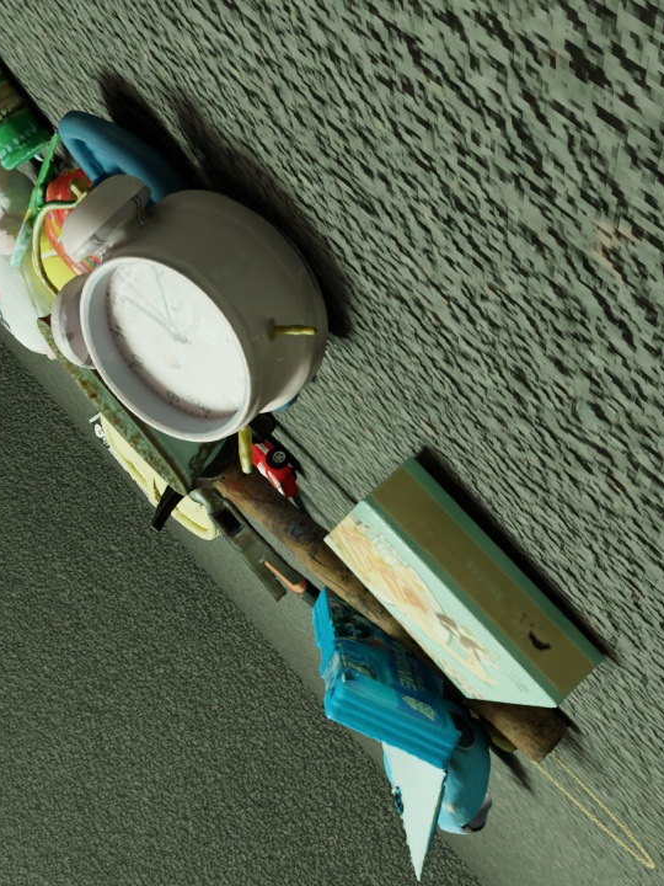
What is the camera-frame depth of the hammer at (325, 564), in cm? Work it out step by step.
Edge pixels: (217, 456), (554, 745)
True size parallel to the image plane ~ 31.4 cm
Apparent size = sqrt((554 - 217)**2 + (745 - 456)**2) = 444 px
Focal length ~ 1130 px
Depth = focal length * true size / apparent size = 1130 * 31.4 / 444 = 79.9 cm
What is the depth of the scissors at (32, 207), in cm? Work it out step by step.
Edge pixels: (58, 134), (15, 265)
True size parallel to the image plane ~ 9.9 cm
Apparent size = sqrt((58 - 15)**2 + (265 - 134)**2) = 138 px
Depth = focal length * true size / apparent size = 1130 * 9.9 / 138 = 81.1 cm
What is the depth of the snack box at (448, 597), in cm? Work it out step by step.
Edge pixels: (365, 497), (562, 701)
True size parallel to the image plane ~ 16.6 cm
Apparent size = sqrt((562 - 365)**2 + (701 - 497)**2) = 284 px
Depth = focal length * true size / apparent size = 1130 * 16.6 / 284 = 66.0 cm
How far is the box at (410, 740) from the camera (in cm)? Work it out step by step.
Edge pixels: (328, 589), (420, 876)
True size parallel to the image plane ~ 23.1 cm
Apparent size = sqrt((420 - 328)**2 + (876 - 589)**2) = 301 px
Depth = focal length * true size / apparent size = 1130 * 23.1 / 301 = 86.7 cm
